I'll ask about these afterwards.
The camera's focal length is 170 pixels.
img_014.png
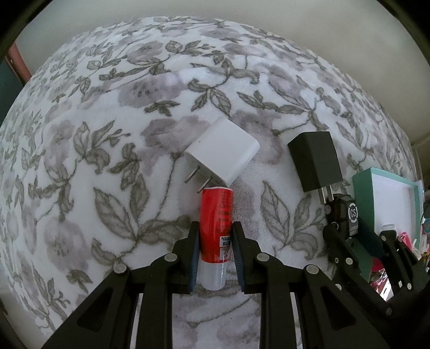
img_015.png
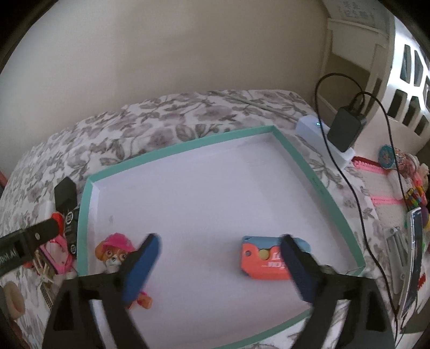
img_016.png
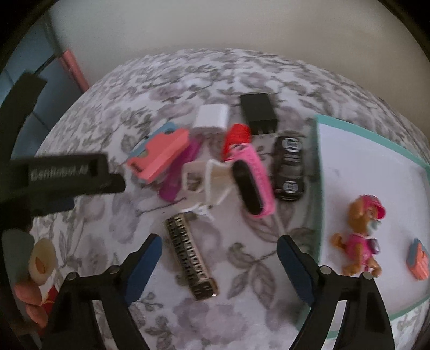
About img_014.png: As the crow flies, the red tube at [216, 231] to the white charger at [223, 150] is 5.5 centimetres.
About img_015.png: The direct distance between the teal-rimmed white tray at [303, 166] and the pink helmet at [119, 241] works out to 22.4 centimetres.
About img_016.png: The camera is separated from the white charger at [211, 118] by 17.8 centimetres.
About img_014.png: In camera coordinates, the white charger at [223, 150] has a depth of 11.4 centimetres.
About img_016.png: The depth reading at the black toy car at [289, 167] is 14.1 centimetres.
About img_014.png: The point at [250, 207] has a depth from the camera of 13.1 centimetres.
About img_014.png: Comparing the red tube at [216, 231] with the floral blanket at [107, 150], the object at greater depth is the floral blanket.
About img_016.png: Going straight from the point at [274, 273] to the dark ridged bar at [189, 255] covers 7.4 centimetres.
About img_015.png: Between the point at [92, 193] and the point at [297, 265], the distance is 24.9 centimetres.
